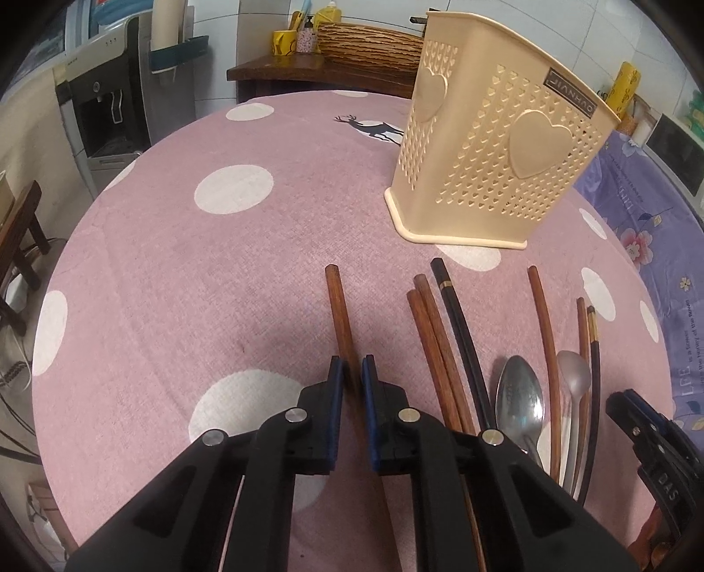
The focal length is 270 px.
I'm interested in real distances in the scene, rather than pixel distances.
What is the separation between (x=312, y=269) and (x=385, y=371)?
0.073 m

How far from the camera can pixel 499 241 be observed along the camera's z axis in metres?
0.200

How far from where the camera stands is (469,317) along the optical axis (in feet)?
0.522

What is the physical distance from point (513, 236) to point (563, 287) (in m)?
0.074

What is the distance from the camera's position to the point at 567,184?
5.65 inches

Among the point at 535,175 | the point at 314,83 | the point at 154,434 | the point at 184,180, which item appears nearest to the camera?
the point at 154,434

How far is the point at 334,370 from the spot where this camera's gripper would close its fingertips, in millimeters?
26

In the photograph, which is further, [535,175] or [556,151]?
[535,175]

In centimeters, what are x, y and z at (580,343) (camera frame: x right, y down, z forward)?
(18.9, 4.0, 16.2)

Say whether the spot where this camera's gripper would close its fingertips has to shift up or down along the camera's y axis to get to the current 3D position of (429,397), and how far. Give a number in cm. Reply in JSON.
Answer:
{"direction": "down", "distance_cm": 1.8}

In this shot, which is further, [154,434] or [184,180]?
[184,180]

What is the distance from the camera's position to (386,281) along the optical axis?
16.5 cm

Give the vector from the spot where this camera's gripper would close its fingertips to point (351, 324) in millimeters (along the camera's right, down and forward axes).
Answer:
(-1, -19, 14)

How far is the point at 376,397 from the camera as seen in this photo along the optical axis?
0.289 ft

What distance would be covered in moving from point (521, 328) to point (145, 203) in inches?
12.43

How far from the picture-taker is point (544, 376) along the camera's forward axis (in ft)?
0.470

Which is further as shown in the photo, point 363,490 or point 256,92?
point 256,92

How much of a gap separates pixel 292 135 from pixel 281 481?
0.307 m

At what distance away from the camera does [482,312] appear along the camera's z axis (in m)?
0.163

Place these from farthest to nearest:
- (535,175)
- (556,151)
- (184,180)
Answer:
(184,180), (535,175), (556,151)

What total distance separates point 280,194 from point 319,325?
116mm

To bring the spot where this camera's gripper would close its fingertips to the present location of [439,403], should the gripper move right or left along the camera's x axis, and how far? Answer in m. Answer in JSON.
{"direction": "right", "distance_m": 0.045}

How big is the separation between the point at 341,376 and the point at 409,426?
1.59 inches

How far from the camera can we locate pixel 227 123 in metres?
0.267

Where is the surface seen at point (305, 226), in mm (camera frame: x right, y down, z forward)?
(-33, -47, 179)

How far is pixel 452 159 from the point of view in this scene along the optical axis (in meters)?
0.131

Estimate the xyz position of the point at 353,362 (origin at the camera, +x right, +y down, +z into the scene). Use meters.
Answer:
(0.000, 0.033, 0.131)
